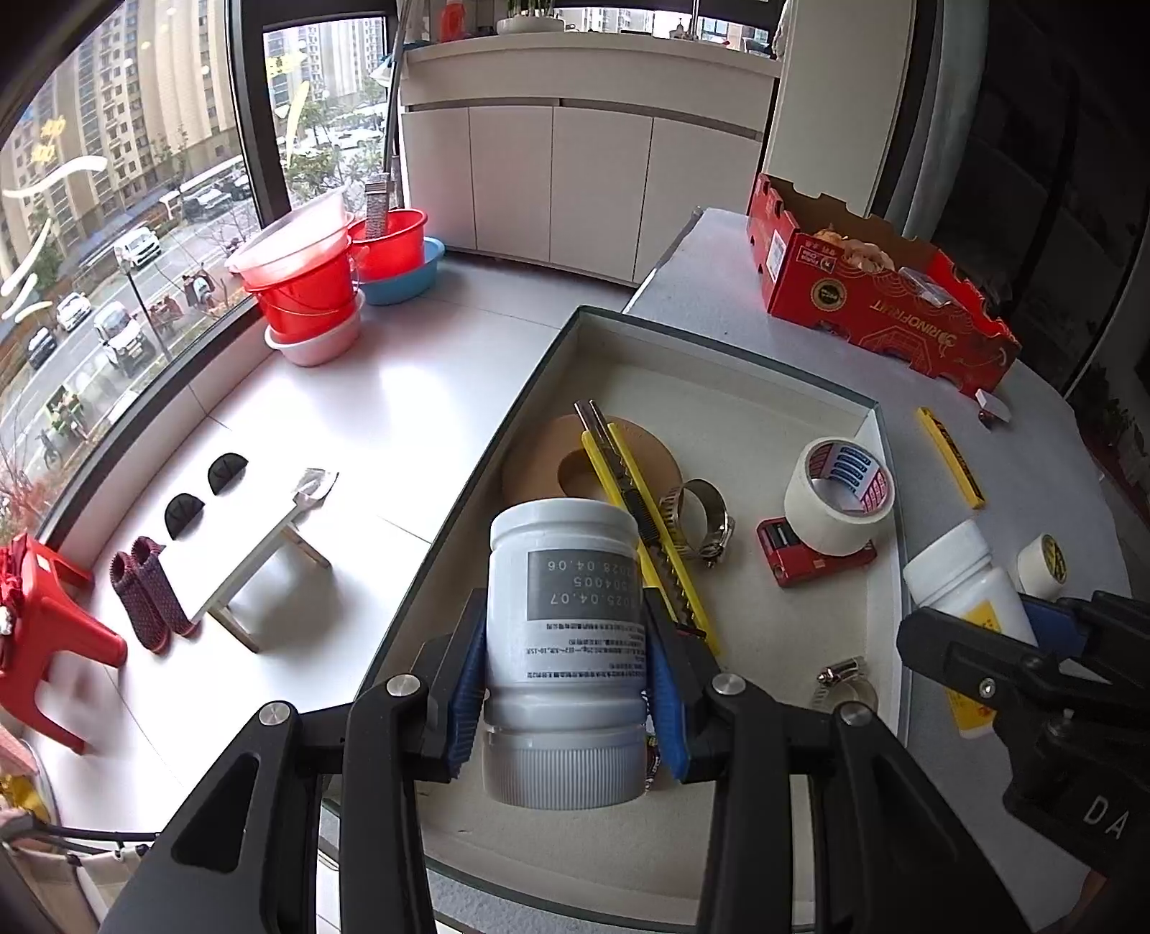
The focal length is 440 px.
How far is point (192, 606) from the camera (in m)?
0.50
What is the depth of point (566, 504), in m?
0.10
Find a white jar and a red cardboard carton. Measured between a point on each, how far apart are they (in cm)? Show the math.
White jar: at (565, 711), depth ≈ 8.0 cm
Red cardboard carton: at (916, 312), depth ≈ 28.0 cm
Gap in the image plane ≈ 37.8 cm
Depth gap = 28.0 − 8.0 = 20.0 cm
Distance = √(gap in the image plane² + depth gap²) = √(37.8² + 20.0²) = 42.8 cm
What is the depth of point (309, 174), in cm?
99.8
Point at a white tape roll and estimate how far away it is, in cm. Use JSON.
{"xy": [840, 491], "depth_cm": 20.1}
